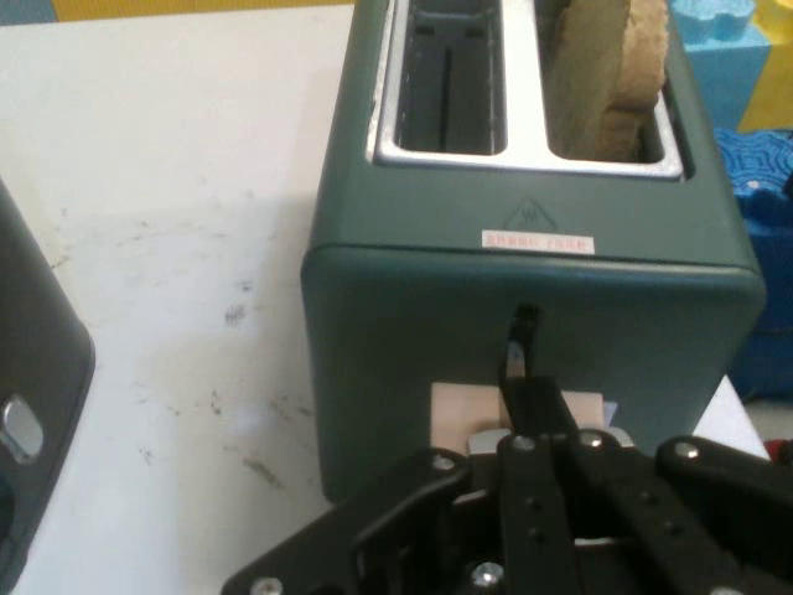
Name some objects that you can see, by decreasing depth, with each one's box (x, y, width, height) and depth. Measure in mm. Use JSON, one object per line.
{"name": "blue plastic block", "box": [673, 0, 98, 130], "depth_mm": 1046}
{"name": "blue plastic block", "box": [715, 130, 78, 267], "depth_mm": 812}
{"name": "bread slice", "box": [544, 0, 124, 161], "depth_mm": 246}
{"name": "green toaster", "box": [302, 0, 463, 501], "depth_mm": 212}

